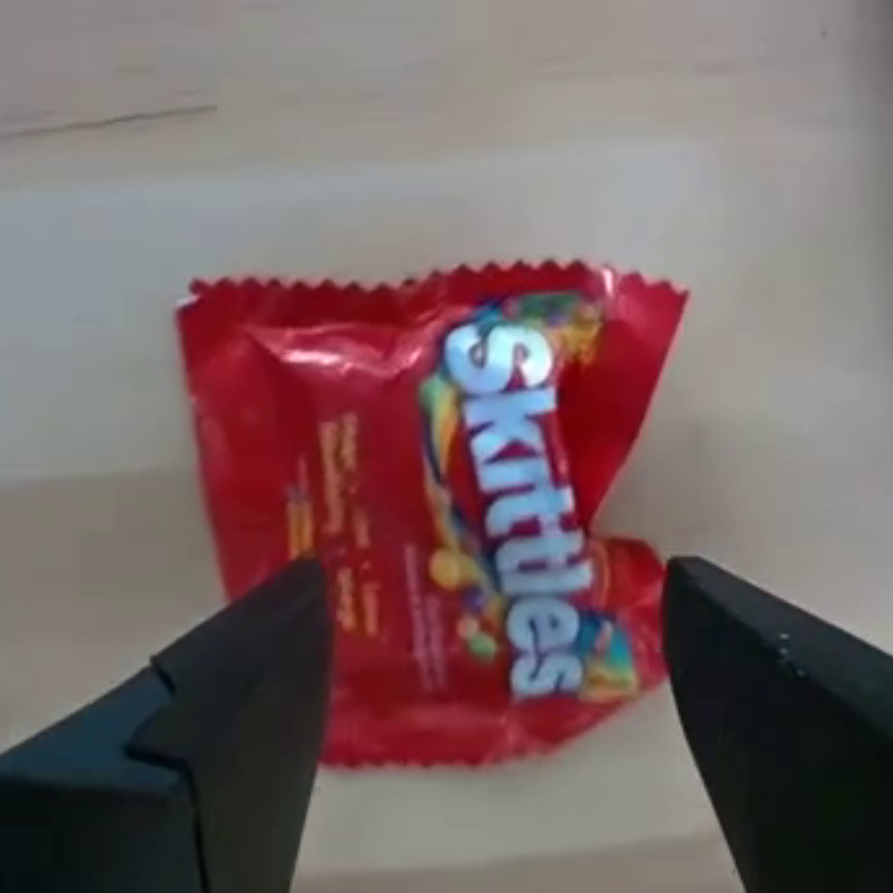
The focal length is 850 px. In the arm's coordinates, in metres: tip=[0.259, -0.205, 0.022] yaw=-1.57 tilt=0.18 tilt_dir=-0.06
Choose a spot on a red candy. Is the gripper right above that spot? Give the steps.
Red candy: pixel (420, 410)
Spot straight below the gripper: (512, 568)
Error right in the image ≈ -0.013 m
Error up in the image ≈ 0.023 m
Image right, in the arm's axes = (cos(yaw), sin(yaw)) = (cos(-1.57), sin(-1.57)) = (0.001, -1.000)
Image up, in the arm's axes = (-sin(yaw), cos(yaw)) = (1.000, 0.001)
Move = error right · image right + error up · image up = -0.013 · (0.001, -1.000) + 0.023 · (1.000, 0.001) = (0.023, 0.013) m
Goal = tip + move = (0.259, -0.205) + (0.023, 0.013) = (0.282, -0.192) m
Length of the move = √(0.023² + 0.013²) = 0.026 m
Lined up (within 0.02 m)? 0.026 ≥ 0.02, so no
